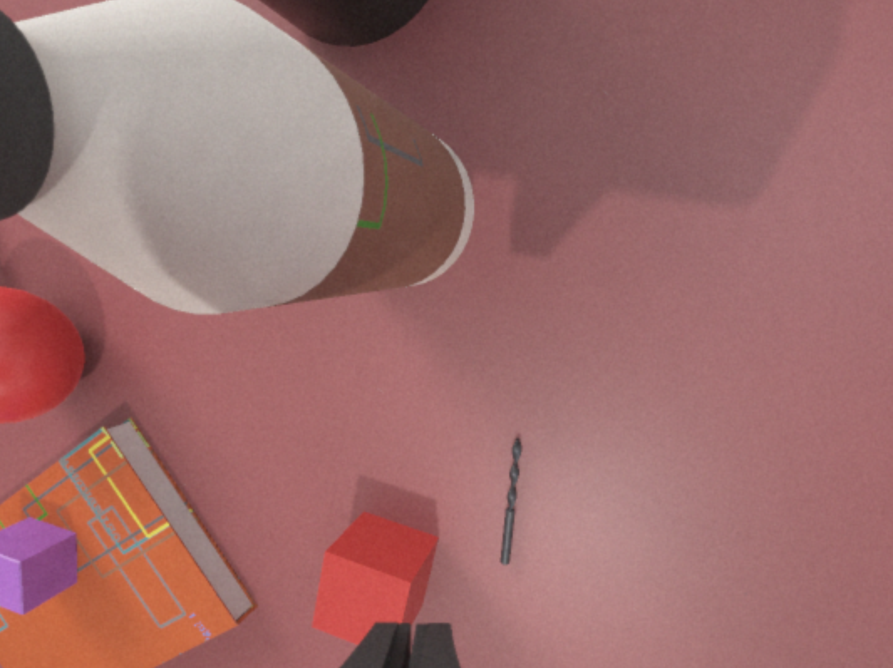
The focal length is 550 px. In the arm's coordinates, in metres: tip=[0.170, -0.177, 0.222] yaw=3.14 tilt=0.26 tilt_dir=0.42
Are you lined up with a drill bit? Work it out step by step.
Drill bit: pixel (511, 504)
Where the gripper would land: (525, 429)
Gap right in the picture ≈ -0.004 m
Gap up in the picture ≈ -0.036 m
Picture right, in the arm's axes = (cos(yaw), sin(yaw)) = (cos(3.14), sin(3.14)) = (-1.000, 0.002)
Picture up, in the arm's axes = (-sin(yaw), cos(yaw)) = (-0.002, -1.000)
Move = gap right × picture right + gap up × picture up = -0.004 × (-1.000, 0.002) + (-0.036) × (-0.002, -1.000) = (0.004, 0.036) m
Target = tip + move = (0.170, -0.177) + (0.004, 0.036) = (0.174, -0.141) m
Distance to move = √(0.004² + 0.036²) = 0.036 m
Lined up (within 0.02 m)? 0.036 ≥ 0.02, so no
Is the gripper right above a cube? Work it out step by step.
Cube: pixel (372, 576)
Where the gripper would land: (525, 429)
Gap right in the picture ≈ -0.058 m
Gap up in the picture ≈ -0.060 m
Picture right, in the arm's axes = (cos(yaw), sin(yaw)) = (cos(3.14), sin(3.14)) = (-1.000, 0.002)
Picture up, in the arm's axes = (-sin(yaw), cos(yaw)) = (-0.002, -1.000)
Move = gap right × picture right + gap up × picture up = -0.058 × (-1.000, 0.002) + (-0.060) × (-0.002, -1.000) = (0.058, 0.060) m
Target = tip + move = (0.170, -0.177) + (0.058, 0.060) = (0.228, -0.117) m
Distance to move = √(0.058² + 0.060²) = 0.083 m
Lined up (within 0.02 m)? 0.083 ≥ 0.02, so no
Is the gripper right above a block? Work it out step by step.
Block: pixel (24, 565)
Where the gripper would land: (525, 429)
Gap right in the picture ≈ -0.244 m
Gap up in the picture ≈ -0.081 m
Picture right, in the arm's axes = (cos(yaw), sin(yaw)) = (cos(3.14), sin(3.14)) = (-1.000, 0.002)
Picture up, in the arm's axes = (-sin(yaw), cos(yaw)) = (-0.002, -1.000)
Move = gap right × picture right + gap up × picture up = -0.244 × (-1.000, 0.002) + (-0.081) × (-0.002, -1.000) = (0.244, 0.081) m
Target = tip + move = (0.170, -0.177) + (0.244, 0.081) = (0.414, -0.096) m
Distance to move = √(0.244² + 0.081²) = 0.257 m
Lined up (within 0.02 m)? 0.257 ≥ 0.02, so no
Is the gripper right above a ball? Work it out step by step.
Ball: pixel (2, 355)
Where the gripper would land: (525, 429)
Gap right in the picture ≈ -0.227 m
Gap up in the picture ≈ 0.028 m
Picture right, in the arm's axes = (cos(yaw), sin(yaw)) = (cos(3.14), sin(3.14)) = (-1.000, 0.002)
Picture up, in the arm's axes = (-sin(yaw), cos(yaw)) = (-0.002, -1.000)
Move = gap right × picture right + gap up × picture up = -0.227 × (-1.000, 0.002) + 0.028 × (-0.002, -1.000) = (0.227, -0.028) m
Target = tip + move = (0.170, -0.177) + (0.227, -0.028) = (0.397, -0.205) m
Distance to move = √(0.227² + (-0.028)²) = 0.229 m
Lined up (within 0.02 m)? 0.229 ≥ 0.02, so no
